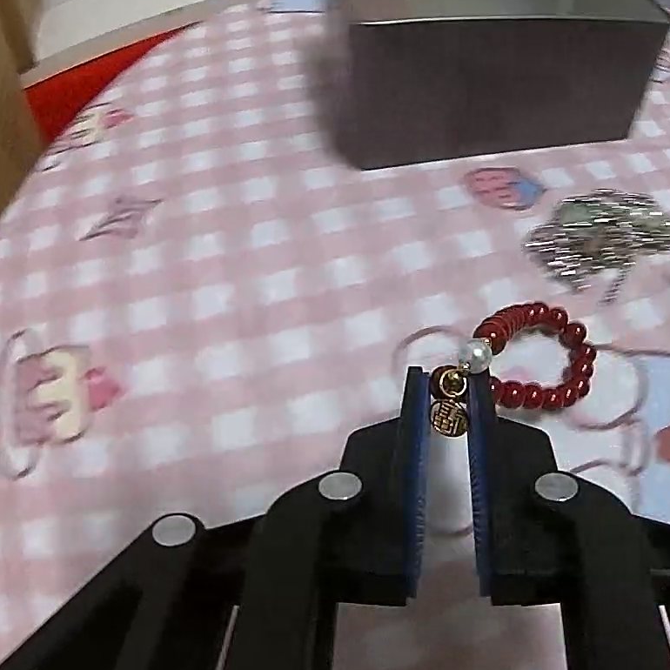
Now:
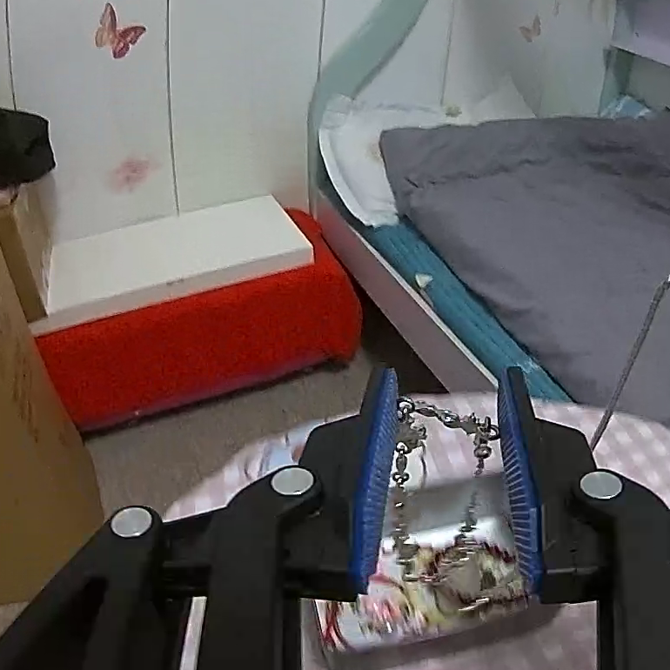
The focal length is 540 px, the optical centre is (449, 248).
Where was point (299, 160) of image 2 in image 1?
out of view
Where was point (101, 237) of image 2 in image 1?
out of view
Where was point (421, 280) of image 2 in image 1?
out of view
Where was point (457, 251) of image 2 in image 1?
out of view
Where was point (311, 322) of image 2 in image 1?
hidden
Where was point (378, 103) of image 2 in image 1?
out of view
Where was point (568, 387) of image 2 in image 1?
hidden
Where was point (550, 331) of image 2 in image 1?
hidden
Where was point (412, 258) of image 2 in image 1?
out of view
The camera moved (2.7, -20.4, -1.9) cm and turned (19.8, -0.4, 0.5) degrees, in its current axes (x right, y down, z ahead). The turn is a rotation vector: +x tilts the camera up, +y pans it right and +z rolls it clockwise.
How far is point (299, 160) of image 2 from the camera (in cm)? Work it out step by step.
Same point in image 1: out of view, so can't triangulate
Depth ≈ 142.3 cm
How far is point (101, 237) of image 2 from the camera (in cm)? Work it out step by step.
Same point in image 1: out of view, so can't triangulate
Depth ≈ 114.0 cm
